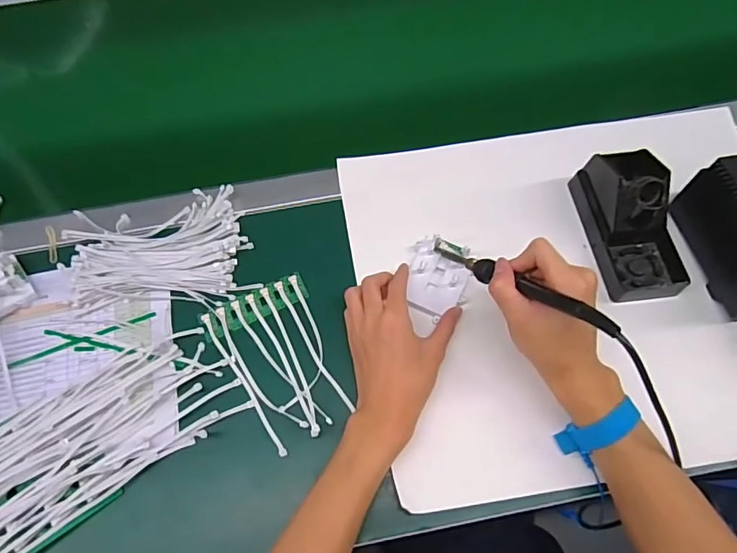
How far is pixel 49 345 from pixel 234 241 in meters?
0.210

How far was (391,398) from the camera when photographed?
0.414m

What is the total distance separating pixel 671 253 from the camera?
50.9 centimetres

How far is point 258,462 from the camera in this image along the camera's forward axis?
437 millimetres

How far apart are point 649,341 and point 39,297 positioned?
0.645 meters

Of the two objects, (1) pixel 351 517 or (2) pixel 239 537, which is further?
(2) pixel 239 537

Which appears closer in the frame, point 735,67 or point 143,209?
point 143,209

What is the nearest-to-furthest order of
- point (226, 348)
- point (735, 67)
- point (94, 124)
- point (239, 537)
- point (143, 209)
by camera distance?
point (239, 537)
point (226, 348)
point (143, 209)
point (94, 124)
point (735, 67)

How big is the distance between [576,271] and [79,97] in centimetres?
98.2

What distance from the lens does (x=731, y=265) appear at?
472mm

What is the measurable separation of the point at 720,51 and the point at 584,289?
1.659m

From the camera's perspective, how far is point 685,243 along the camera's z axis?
1.730 feet

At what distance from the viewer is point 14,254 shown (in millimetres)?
505

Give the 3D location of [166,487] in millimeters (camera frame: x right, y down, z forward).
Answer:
(-181, 189, 427)

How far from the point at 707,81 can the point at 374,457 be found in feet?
6.116

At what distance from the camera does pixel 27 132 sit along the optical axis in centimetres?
92.7

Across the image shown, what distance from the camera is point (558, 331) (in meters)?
0.391

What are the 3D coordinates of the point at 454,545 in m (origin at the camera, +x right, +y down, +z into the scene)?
(0.114, 0.360, 0.653)

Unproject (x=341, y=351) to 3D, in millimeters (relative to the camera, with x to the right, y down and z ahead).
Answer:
(-28, 74, 479)

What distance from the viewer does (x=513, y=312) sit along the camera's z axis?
40.4 centimetres

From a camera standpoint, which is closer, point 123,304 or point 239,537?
point 239,537

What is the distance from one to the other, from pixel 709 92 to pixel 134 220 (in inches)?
74.35

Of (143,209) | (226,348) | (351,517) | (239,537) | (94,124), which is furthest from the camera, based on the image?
(94,124)
